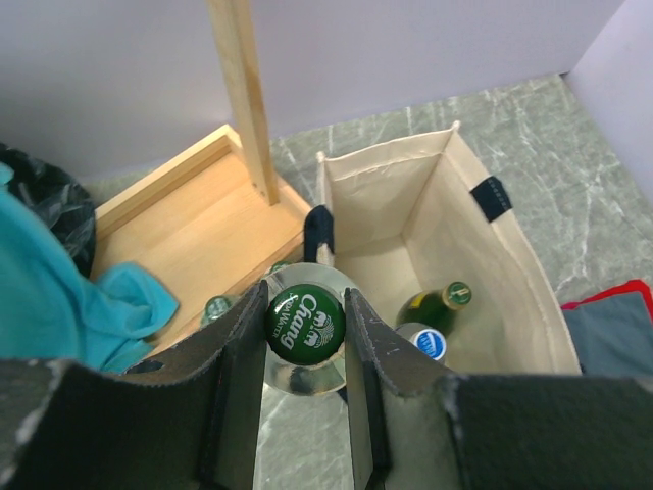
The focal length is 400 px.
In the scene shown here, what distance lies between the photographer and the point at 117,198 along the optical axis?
0.58 metres

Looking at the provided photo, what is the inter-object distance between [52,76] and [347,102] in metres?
0.42

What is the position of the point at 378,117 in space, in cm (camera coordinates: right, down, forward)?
(9.5, -23.3, 71.8)

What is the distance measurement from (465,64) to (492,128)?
0.12 metres

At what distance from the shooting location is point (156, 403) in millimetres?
33

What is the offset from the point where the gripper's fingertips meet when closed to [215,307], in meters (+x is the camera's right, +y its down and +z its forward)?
(-0.105, 0.043, 0.257)

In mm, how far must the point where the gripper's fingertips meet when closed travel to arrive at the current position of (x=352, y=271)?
456

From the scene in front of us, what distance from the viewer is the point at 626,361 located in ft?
1.70

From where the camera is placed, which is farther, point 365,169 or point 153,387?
point 365,169

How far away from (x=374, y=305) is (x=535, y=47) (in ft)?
1.77

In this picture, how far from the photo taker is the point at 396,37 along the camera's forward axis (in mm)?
579

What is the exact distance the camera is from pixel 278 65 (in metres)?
0.56

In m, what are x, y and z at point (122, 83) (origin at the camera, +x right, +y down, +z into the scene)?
(-0.260, -0.211, 0.509)

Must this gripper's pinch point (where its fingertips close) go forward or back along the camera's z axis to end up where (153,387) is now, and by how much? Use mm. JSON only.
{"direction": "back", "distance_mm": 116}

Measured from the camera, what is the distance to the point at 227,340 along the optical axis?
8.9cm

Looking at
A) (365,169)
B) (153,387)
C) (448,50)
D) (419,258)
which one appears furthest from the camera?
(448,50)

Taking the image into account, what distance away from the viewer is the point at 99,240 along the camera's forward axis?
594 millimetres

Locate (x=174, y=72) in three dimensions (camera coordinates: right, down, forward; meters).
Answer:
(-0.197, -0.229, 0.521)

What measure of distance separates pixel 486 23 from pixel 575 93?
1.033 ft

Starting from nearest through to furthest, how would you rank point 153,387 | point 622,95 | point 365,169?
point 153,387
point 365,169
point 622,95

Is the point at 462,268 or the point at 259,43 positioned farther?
the point at 259,43

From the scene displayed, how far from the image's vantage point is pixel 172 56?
499 mm

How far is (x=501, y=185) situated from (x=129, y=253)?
512 mm

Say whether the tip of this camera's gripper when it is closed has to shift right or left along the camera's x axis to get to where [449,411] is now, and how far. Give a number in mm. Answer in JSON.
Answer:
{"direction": "right", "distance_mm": 16}

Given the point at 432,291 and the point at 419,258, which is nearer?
the point at 432,291

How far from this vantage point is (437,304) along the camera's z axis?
0.44 metres

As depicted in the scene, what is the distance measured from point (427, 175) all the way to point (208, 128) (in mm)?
367
